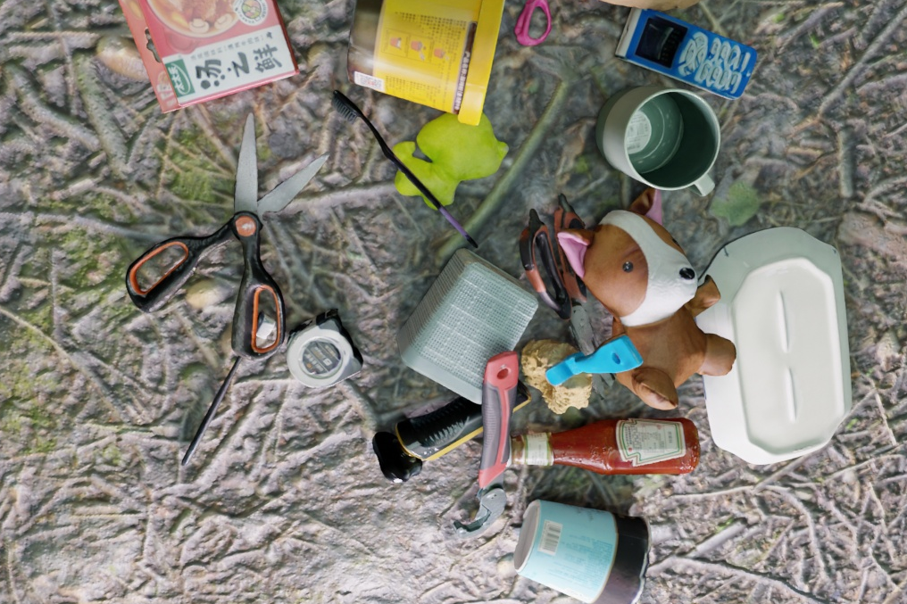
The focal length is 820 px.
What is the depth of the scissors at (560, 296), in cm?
79.7
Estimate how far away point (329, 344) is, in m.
0.771
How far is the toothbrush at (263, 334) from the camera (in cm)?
79.8
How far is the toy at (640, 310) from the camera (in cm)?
76.8
